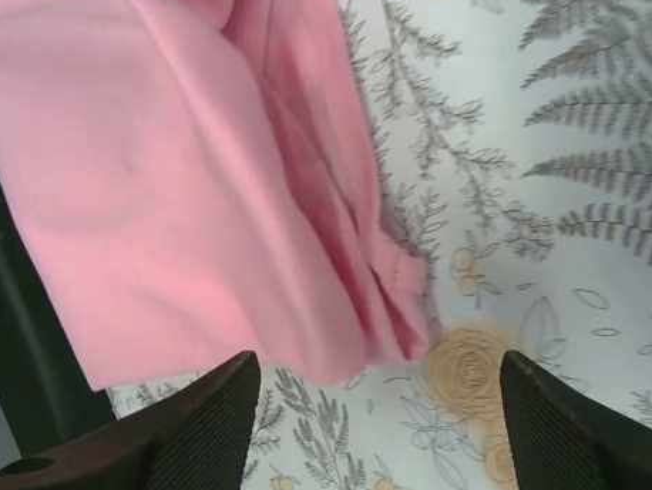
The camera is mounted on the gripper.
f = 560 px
Depth-wise, along the approach, the pink cloth @ (238, 148) lies in front of the fingers by 70 millimeters.
The off-center distance of the pink cloth @ (238, 148) from the gripper centerline is 46 millimeters left.
